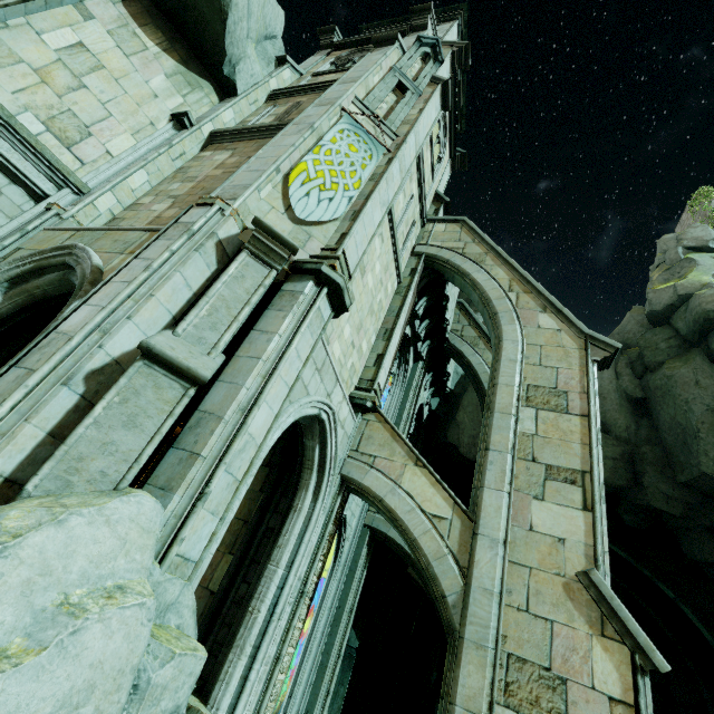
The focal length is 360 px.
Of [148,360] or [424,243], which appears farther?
[424,243]

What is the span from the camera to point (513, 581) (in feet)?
20.6

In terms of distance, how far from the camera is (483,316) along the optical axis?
1105 cm

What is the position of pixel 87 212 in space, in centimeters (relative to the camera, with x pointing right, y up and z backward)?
(-573, 307, -759)

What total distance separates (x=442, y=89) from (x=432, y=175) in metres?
3.05

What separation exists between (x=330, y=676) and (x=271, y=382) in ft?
30.1

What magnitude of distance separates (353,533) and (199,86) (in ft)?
47.0

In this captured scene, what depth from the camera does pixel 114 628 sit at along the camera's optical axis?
259 centimetres

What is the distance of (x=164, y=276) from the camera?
191 inches

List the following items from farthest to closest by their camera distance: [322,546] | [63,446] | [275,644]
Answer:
[322,546], [275,644], [63,446]

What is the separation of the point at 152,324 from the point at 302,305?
2.14 meters

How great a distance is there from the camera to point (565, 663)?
216 inches

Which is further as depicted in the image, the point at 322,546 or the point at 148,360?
the point at 322,546

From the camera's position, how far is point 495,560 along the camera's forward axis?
646 centimetres

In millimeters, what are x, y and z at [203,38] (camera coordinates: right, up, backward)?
(-4424, 9187, -10297)

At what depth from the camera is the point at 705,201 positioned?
21297 mm

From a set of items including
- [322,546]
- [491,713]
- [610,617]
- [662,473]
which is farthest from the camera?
[662,473]

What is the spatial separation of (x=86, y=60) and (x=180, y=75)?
2504mm

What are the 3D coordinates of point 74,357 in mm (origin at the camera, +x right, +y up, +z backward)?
(-3166, -6, -3996)

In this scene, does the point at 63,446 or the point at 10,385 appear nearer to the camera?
the point at 63,446

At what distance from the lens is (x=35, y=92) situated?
7.55 metres

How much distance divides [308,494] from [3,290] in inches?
255

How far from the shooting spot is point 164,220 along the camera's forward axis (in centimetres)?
740
